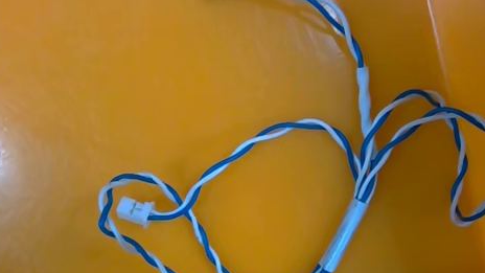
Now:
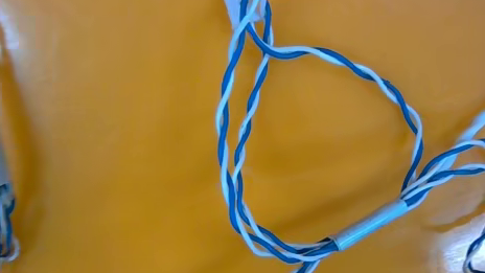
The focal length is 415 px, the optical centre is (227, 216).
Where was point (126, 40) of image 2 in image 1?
out of view
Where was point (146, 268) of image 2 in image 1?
out of view
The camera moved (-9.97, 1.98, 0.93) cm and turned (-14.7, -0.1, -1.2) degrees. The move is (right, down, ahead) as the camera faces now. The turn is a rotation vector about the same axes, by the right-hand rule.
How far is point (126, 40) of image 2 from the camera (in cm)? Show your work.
Same point in image 1: out of view, so can't triangulate
Estimated depth ≈ 9.3 cm
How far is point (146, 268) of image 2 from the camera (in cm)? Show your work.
Same point in image 1: out of view, so can't triangulate
Estimated depth ≈ 12.0 cm
